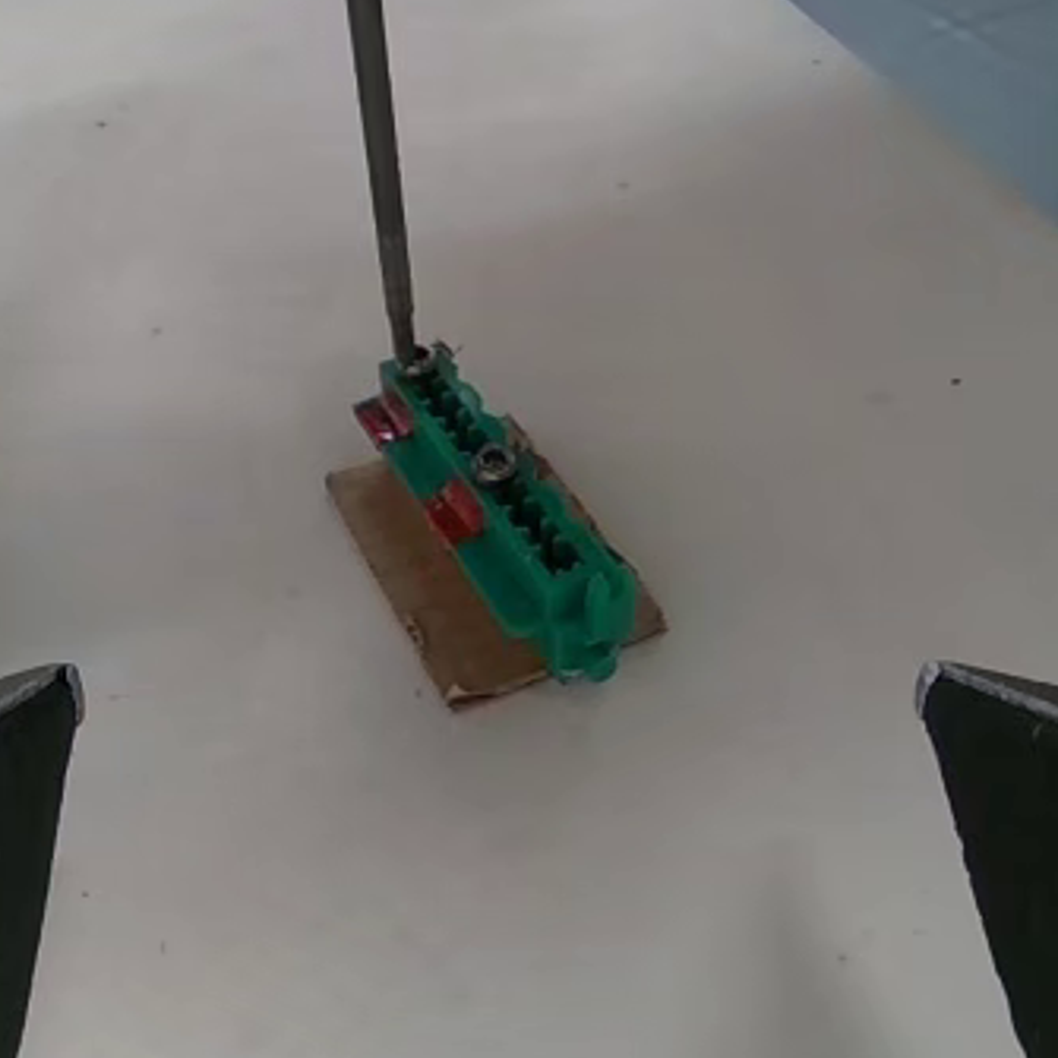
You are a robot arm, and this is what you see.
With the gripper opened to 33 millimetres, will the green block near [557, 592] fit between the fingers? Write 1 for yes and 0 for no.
1

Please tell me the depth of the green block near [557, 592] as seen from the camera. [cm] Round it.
13 centimetres.

